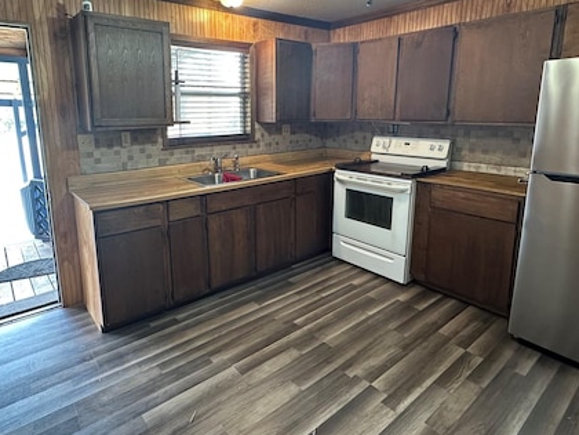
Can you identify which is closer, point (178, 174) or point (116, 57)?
point (116, 57)

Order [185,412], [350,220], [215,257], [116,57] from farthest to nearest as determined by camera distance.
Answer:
1. [350,220]
2. [215,257]
3. [116,57]
4. [185,412]

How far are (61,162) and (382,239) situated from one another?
2.67m

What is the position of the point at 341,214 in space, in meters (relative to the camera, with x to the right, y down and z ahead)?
(0.47, -0.05, 3.54)

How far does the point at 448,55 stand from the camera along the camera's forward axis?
2.91 m

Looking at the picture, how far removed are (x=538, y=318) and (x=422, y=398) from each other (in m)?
0.95

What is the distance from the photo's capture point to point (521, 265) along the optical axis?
245 cm

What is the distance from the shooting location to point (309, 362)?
229cm

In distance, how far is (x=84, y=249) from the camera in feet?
8.25

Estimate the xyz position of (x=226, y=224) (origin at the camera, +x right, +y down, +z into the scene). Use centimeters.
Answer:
(-52, 4, 289)

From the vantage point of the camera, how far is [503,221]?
2.66 metres

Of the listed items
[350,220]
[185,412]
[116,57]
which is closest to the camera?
[185,412]

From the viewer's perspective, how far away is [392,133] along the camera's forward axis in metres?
3.76

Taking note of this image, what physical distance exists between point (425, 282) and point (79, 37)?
3.24m

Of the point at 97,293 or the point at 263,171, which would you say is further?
the point at 263,171

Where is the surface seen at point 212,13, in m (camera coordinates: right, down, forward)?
(-0.70, -1.87, 3.03)

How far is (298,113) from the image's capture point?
3.68 meters

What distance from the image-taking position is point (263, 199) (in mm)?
3092

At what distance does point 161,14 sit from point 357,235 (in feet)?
8.48

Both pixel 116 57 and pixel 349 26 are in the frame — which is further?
pixel 349 26

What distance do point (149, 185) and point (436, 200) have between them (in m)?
2.26

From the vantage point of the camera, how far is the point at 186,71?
310 centimetres

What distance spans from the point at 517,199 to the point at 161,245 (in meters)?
2.43
